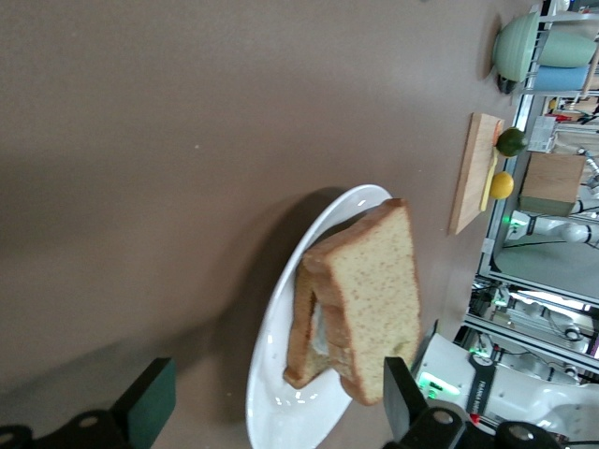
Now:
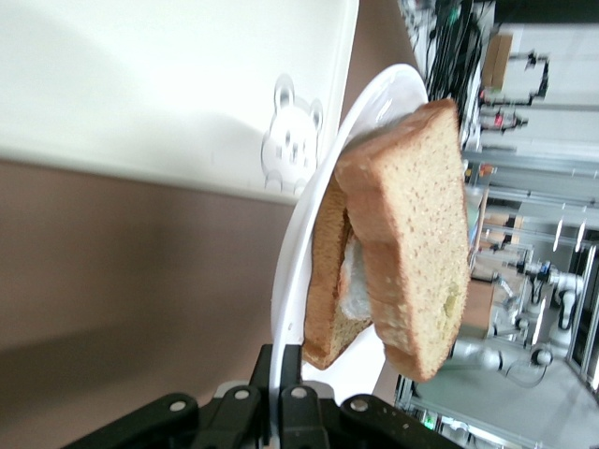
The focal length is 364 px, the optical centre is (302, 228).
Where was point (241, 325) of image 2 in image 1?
[373, 126]
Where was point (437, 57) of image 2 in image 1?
out of view
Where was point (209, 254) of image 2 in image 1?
[348, 27]
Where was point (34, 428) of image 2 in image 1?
[235, 166]
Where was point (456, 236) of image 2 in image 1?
moved
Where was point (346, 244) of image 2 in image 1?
moved
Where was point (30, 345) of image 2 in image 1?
[224, 73]
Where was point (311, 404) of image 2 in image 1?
on the gripper
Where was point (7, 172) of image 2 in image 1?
out of view
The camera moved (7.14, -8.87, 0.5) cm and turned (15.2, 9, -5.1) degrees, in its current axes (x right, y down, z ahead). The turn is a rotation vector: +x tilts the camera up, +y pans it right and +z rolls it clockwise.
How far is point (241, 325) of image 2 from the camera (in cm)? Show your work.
Match in image 1: (373, 126)
Lens distortion: small
Corrected for the turn = (373, 126) rotated by (-15.2, -9, 5.1) degrees = (317, 230)
Disparity in y = 230 - 325 = -95 px
Pixels from centre = 230 - 228 = 2 px
Depth = (focal length * move down - pixels from centre * move ahead) / disparity = (364 * (-8.87) - 2 * 0.5) / (-95) = (-3228.68 - 1) / (-95) = -3229.68 / (-95) = 34.0 cm
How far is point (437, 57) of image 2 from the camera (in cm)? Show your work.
Match in image 1: out of view, so can't triangulate
Depth ~ 91.0 cm
